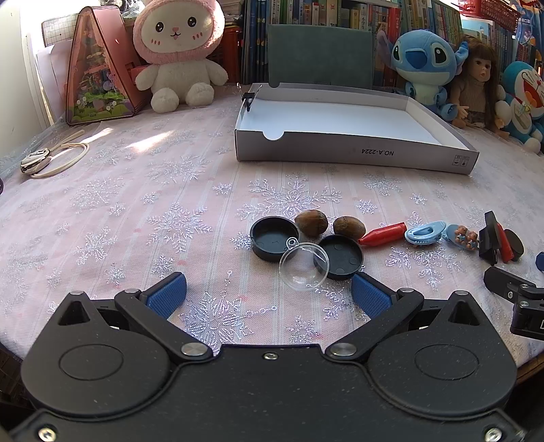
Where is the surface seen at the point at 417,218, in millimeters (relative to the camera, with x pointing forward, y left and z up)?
(197, -129, -4)

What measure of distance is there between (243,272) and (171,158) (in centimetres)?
17.3

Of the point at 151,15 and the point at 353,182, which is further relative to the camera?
the point at 151,15

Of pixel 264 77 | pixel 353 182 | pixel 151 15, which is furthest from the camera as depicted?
pixel 264 77

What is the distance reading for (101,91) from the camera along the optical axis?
36.9cm

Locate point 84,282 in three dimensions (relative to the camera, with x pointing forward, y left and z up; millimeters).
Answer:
(142, 134, -49)

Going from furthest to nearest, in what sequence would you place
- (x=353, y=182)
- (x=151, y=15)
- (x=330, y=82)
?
(x=330, y=82)
(x=151, y=15)
(x=353, y=182)

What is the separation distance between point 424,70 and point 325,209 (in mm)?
410

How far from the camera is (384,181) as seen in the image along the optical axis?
0.236 m

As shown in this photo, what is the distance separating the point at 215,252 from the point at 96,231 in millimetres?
111

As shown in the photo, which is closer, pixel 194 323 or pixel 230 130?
pixel 194 323

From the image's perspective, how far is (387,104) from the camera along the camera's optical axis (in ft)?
1.348

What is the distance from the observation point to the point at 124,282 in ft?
0.482

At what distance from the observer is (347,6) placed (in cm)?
42.2

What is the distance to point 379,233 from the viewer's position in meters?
0.171

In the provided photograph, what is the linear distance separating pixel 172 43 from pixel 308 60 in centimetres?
26.0

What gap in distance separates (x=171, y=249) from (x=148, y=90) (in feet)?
1.393

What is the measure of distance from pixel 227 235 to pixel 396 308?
0.130 m

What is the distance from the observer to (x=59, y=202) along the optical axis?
20.8 centimetres

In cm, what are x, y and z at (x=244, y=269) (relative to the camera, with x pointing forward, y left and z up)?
(16.2, 1.7, -3.6)

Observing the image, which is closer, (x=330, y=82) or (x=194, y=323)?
(x=194, y=323)

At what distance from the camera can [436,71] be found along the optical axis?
1.168 ft

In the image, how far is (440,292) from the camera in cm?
14.2
